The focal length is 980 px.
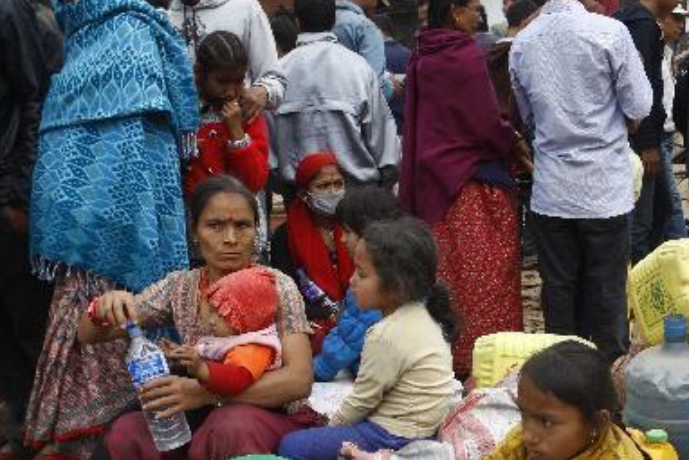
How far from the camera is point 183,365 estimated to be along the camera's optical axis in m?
3.19

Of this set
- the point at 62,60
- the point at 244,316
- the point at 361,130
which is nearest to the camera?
the point at 244,316

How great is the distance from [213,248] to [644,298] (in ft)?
5.11

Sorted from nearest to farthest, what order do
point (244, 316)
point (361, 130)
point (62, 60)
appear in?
point (244, 316), point (62, 60), point (361, 130)

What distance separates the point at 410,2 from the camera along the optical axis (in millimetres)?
10113

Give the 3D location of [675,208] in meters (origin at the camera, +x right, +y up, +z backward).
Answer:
(1.95, 0.13, -5.64)

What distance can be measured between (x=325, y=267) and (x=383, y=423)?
1597 mm

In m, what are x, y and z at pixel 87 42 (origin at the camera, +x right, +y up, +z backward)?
(-0.94, 0.68, -3.82)

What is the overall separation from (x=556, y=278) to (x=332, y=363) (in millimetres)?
1336

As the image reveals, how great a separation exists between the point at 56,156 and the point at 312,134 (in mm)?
1395

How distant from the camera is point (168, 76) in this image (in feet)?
12.7

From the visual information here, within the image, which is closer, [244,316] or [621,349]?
[244,316]

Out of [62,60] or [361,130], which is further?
[361,130]

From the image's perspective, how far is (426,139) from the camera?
4564 millimetres

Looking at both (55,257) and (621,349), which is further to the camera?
(621,349)

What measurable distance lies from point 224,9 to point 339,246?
119cm

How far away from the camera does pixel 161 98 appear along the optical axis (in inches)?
146

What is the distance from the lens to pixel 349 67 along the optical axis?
15.6 feet

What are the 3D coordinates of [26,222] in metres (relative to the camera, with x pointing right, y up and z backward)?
(-1.21, 0.02, -3.91)

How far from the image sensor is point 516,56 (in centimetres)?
442

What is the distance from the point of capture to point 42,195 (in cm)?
370

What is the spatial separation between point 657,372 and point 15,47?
8.47ft

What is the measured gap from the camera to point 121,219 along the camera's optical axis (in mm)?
3630
